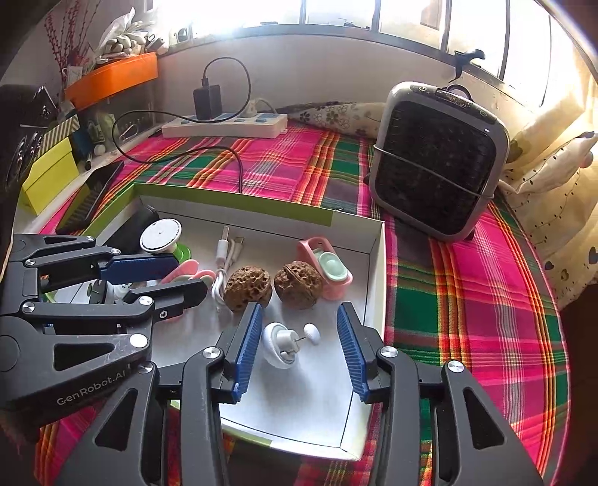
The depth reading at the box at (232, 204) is 178 mm.
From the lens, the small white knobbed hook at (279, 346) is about 111 mm away.
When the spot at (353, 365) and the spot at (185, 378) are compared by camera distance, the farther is the spot at (353, 365).
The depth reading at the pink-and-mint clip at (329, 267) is 141 mm.
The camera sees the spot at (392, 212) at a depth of 210 mm.
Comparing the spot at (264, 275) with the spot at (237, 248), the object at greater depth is the spot at (237, 248).
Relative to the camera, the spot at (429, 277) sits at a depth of 168 mm.
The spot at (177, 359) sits 118 mm from the camera.
